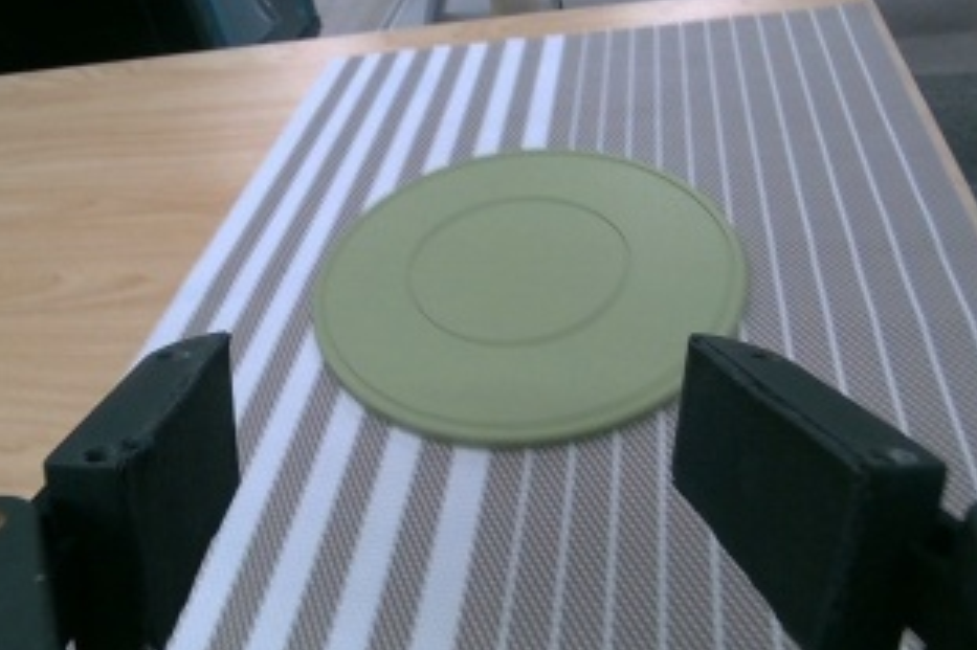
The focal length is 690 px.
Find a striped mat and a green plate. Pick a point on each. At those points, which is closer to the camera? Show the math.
Striped mat: at (554, 585), depth ≈ 18.0 cm
Green plate: at (532, 293), depth ≈ 25.0 cm
Depths: 18.0 < 25.0
Closer to the camera: striped mat
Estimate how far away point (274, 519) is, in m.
0.213
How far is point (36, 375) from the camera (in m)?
0.287
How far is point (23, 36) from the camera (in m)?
1.402
